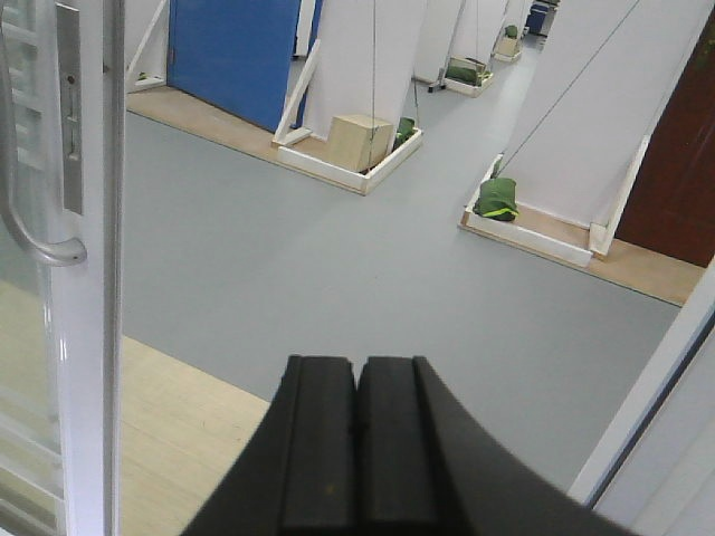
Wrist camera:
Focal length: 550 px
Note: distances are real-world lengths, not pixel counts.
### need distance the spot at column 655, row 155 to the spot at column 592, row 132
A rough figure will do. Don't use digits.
thirty-three centimetres

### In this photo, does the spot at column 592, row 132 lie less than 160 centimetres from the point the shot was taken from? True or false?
false

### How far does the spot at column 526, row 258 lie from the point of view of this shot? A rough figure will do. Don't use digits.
two hundred sixty-seven centimetres

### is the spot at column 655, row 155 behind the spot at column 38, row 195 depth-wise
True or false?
true

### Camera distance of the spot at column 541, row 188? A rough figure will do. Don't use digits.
three hundred fifteen centimetres

